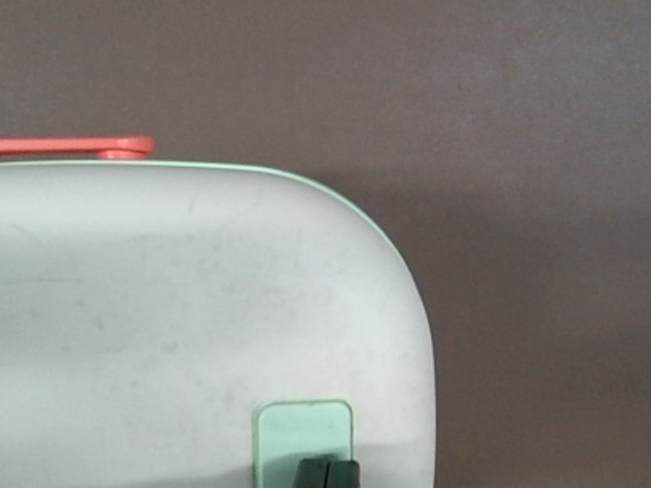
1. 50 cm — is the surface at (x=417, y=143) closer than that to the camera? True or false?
True
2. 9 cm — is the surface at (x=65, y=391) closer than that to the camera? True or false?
False
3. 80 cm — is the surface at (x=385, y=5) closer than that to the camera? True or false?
True
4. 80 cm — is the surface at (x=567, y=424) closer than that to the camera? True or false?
True
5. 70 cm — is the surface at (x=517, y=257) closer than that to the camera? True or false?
True
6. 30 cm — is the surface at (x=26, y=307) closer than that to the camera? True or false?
True
